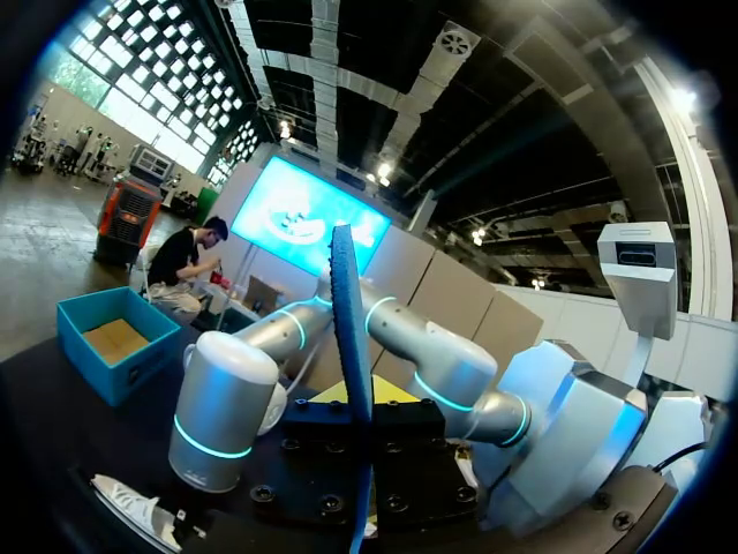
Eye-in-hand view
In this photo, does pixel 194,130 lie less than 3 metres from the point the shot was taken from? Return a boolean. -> false
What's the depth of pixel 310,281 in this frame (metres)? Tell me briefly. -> That's 2.12 metres.
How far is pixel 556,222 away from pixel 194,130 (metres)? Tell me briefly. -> Just about 11.17 metres.
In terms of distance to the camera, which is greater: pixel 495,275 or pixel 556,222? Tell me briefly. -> That's pixel 495,275.
